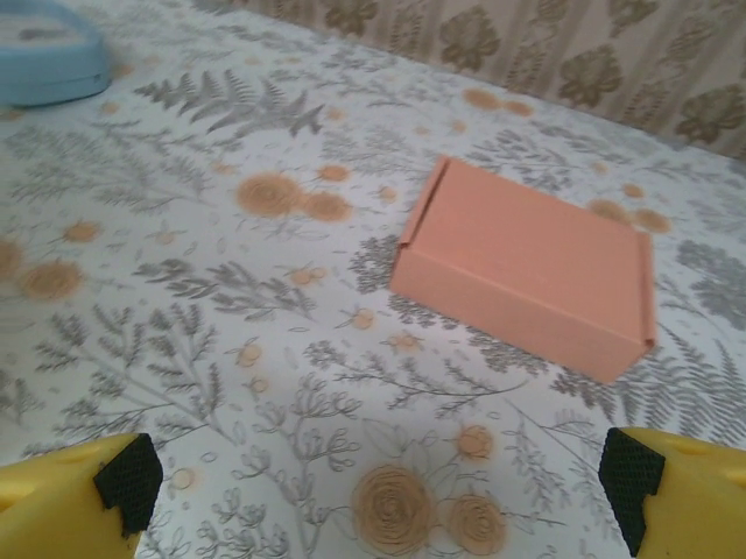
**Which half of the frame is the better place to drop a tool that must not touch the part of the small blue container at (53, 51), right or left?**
right

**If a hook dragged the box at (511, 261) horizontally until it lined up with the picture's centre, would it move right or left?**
left

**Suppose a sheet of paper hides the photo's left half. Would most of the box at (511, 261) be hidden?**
no

